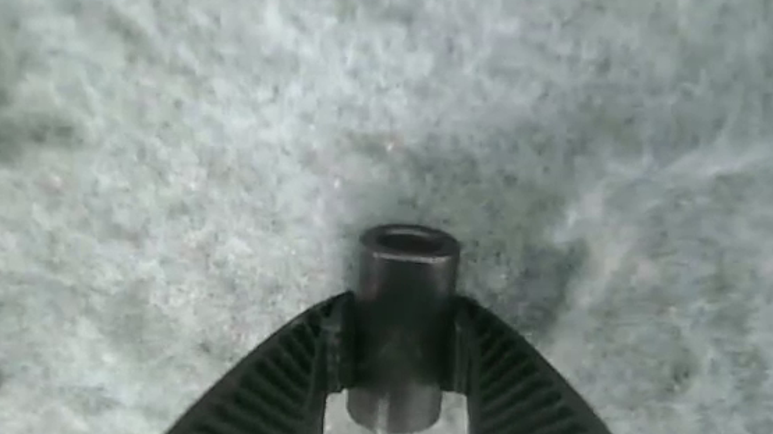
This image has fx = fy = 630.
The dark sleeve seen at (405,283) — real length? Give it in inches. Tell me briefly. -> Maybe 1.5 inches.
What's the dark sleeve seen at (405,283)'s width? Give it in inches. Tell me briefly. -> Probably around 0.6 inches.
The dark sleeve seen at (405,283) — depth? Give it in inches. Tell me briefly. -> 4.3 inches or so.
